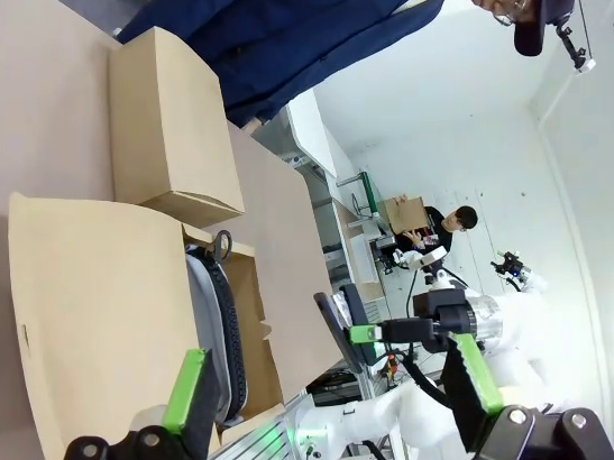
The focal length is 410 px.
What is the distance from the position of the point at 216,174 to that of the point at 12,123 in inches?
10.65

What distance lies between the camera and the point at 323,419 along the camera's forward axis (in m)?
1.01

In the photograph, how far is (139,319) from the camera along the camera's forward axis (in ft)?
1.08

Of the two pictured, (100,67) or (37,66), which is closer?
(37,66)

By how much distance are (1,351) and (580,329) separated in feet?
12.82

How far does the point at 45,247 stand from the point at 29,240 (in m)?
0.01

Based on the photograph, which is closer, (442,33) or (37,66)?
(37,66)

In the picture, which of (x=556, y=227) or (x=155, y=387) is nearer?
(x=155, y=387)

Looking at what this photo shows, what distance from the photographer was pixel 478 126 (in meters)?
3.67

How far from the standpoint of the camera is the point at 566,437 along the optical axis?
0.08m

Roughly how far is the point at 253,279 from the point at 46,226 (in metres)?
0.35

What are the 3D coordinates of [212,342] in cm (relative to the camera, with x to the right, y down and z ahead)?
(-10.6, 12.6, 43.7)

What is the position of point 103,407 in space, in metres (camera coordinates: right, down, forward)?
(-0.153, 0.132, 0.259)

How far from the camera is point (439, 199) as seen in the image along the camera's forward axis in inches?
144.01

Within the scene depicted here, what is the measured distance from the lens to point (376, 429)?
975 mm

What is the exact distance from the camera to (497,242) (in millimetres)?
3405

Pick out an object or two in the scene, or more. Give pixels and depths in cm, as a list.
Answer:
- box (99, 307): 29.5 cm

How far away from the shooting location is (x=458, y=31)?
260.9cm
